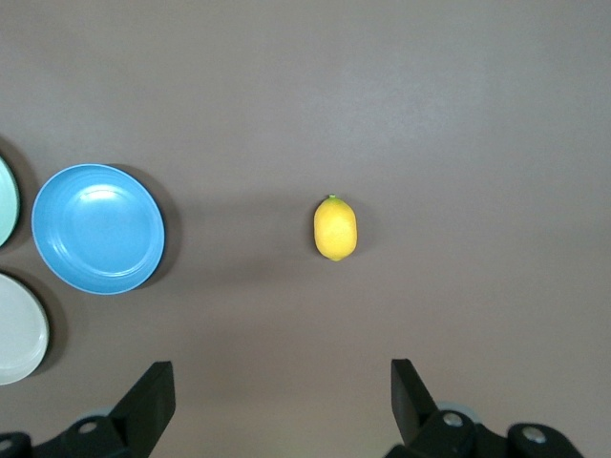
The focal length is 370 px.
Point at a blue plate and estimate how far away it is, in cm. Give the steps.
Pixel: (96, 218)
Edges: (32, 229), (163, 229)
Apparent span = 163 − 32 = 131 px
True span ≈ 20.0 cm
Distance = focal length × true span / apparent span = 370 × 20.0 / 131 = 56.5 cm
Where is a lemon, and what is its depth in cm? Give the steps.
Pixel: (334, 217)
Edges: (335, 196), (335, 260)
Apparent span = 260 − 196 = 64 px
True span ≈ 9.2 cm
Distance = focal length × true span / apparent span = 370 × 9.2 / 64 = 53.2 cm
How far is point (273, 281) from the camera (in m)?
0.579
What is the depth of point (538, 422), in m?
0.611
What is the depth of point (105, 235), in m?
0.566
